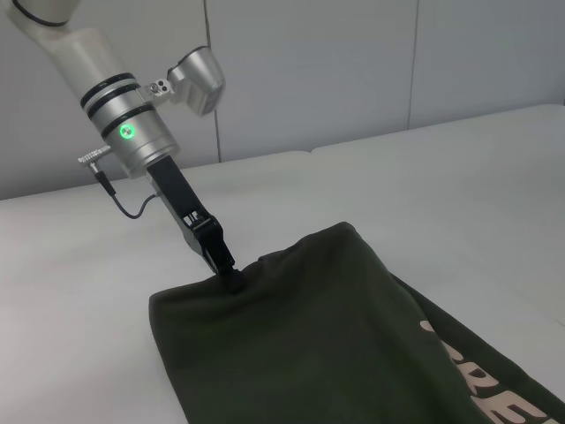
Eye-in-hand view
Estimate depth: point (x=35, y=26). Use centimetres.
approximately 45.2 centimetres

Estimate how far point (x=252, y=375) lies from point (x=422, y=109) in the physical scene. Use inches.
approximately 29.4 inches

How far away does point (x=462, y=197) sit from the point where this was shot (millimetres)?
approximately 764 millimetres

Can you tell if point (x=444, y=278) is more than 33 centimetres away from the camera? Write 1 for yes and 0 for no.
1

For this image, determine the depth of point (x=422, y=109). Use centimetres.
approximately 105.4 centimetres

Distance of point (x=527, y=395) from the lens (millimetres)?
approximately 429 millimetres

